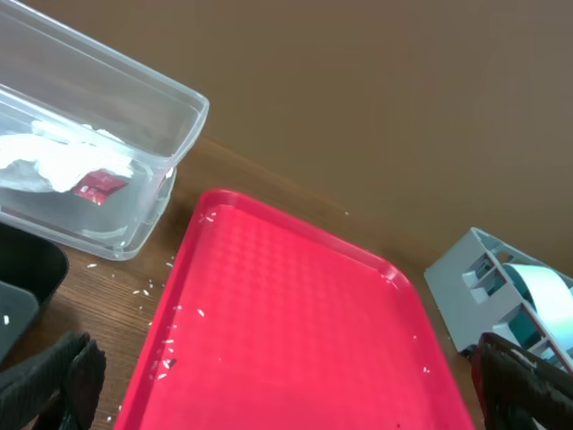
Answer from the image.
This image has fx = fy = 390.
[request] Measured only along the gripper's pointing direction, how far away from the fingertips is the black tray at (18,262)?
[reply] 0.140 m
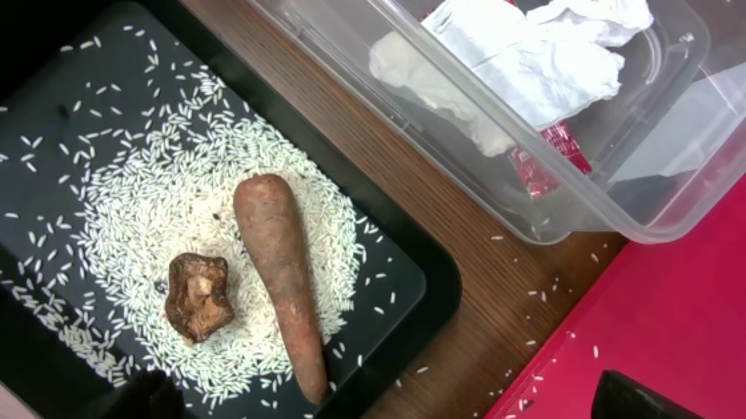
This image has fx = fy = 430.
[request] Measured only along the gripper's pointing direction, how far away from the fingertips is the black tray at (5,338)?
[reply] 0.104 m
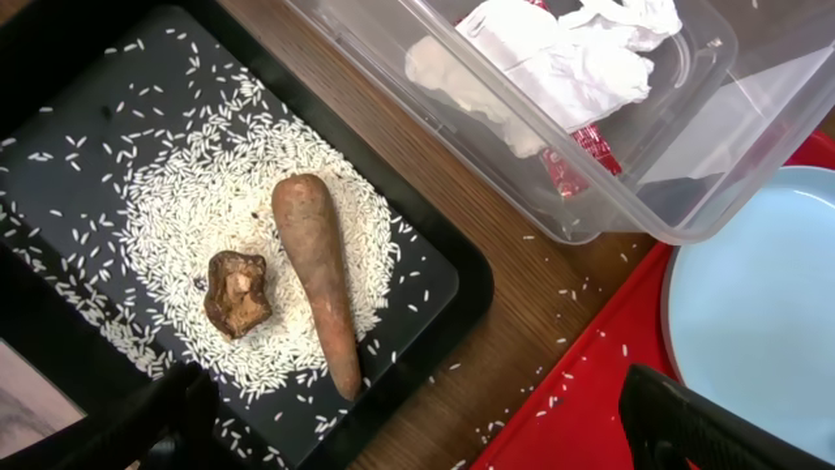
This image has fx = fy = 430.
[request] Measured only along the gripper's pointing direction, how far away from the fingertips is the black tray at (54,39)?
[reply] 0.179 m
